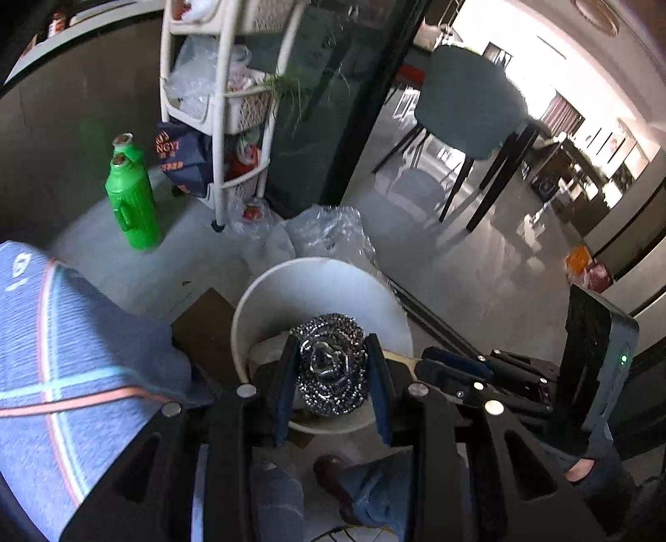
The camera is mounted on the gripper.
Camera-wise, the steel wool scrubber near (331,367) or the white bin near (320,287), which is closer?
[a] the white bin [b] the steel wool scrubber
[b] the steel wool scrubber
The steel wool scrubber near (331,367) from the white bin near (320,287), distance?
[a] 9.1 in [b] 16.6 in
[a] 9.1 in
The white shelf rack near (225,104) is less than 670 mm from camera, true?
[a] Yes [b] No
[a] Yes
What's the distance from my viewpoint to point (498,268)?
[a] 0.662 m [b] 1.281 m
[b] 1.281 m
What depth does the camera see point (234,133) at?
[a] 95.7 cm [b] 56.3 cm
[b] 56.3 cm
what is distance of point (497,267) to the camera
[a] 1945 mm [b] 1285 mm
[b] 1285 mm
